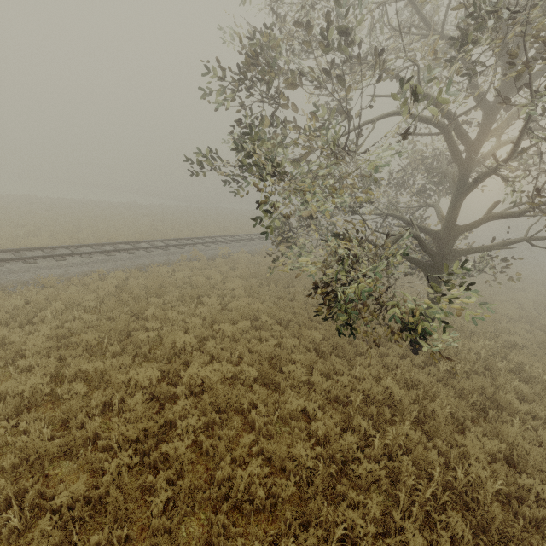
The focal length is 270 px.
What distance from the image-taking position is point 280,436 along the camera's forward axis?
5.96 meters

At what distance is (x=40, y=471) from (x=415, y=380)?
8.70 metres

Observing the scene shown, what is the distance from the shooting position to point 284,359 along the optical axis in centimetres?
784

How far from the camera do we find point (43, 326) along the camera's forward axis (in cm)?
796

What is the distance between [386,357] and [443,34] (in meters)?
9.33

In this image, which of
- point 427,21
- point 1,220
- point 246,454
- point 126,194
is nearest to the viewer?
point 246,454

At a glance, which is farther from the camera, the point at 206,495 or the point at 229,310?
the point at 229,310

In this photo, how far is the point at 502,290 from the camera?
20.4m

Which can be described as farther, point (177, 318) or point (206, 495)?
point (177, 318)

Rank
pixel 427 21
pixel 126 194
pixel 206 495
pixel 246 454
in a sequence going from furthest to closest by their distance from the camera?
pixel 126 194 → pixel 427 21 → pixel 246 454 → pixel 206 495

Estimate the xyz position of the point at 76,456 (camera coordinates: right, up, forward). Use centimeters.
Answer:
(-358, -335, 497)

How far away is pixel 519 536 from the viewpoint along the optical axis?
14.0 feet

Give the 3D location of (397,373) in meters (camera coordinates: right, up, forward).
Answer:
(3.56, -2.88, 7.84)

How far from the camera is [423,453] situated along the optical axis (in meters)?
5.48

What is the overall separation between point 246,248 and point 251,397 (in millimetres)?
15616

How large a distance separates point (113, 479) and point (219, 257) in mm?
14340

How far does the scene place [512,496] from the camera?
5.23 m

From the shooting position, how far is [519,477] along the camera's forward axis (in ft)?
18.5

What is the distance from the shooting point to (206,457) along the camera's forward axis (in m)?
5.28

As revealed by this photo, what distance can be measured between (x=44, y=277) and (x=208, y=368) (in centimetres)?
897

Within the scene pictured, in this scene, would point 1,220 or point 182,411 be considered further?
point 1,220
